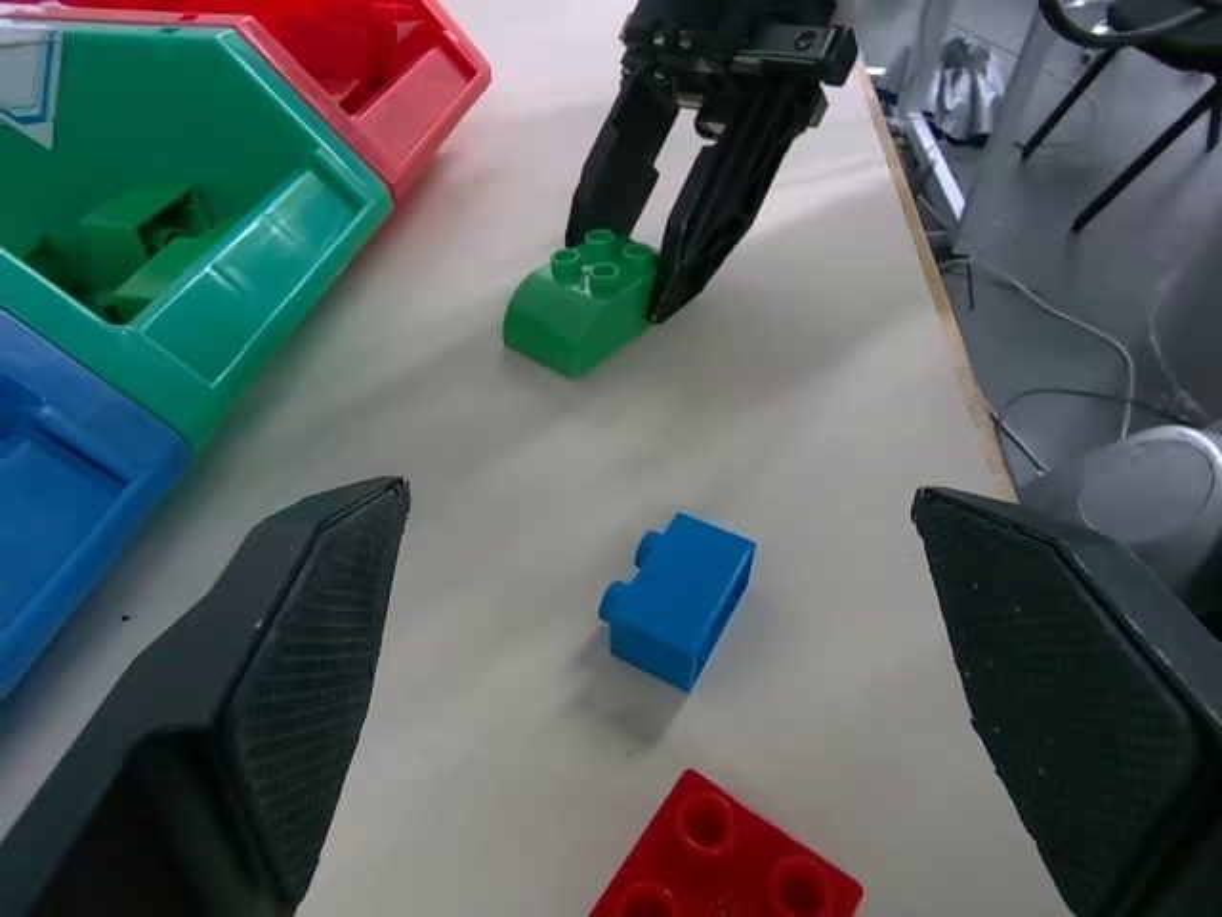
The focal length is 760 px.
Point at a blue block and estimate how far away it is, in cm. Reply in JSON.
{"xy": [669, 619], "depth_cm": 16.0}
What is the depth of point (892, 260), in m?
0.28
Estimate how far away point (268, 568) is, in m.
0.07
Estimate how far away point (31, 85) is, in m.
0.24
